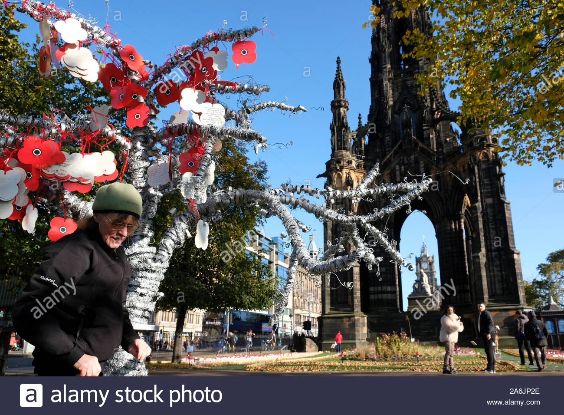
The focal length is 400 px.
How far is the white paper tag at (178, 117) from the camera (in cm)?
437.9
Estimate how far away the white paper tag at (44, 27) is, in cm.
380.1
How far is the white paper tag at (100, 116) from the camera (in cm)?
416.4
